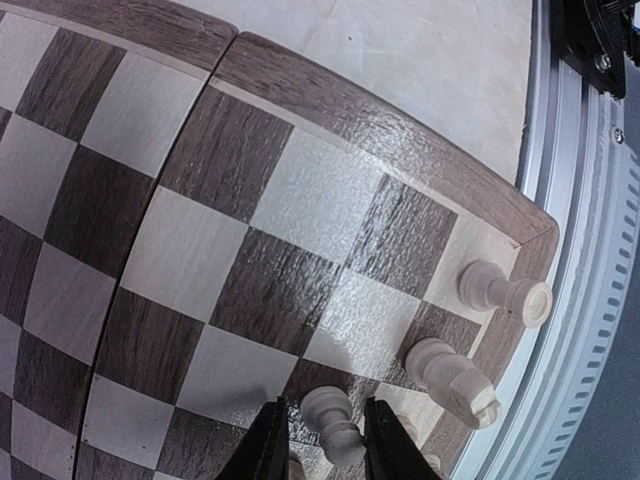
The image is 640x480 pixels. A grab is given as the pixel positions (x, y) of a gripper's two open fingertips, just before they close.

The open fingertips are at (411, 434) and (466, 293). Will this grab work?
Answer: Yes

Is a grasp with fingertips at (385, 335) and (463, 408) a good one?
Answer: Yes

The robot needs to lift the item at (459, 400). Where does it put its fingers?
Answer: [[408, 421], [458, 308]]

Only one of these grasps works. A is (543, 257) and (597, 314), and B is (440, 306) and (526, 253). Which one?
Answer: B

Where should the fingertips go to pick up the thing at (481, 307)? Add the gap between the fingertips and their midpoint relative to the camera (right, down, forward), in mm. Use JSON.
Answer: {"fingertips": [[471, 242], [502, 330]], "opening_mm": 36, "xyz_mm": [56, 16, 108]}

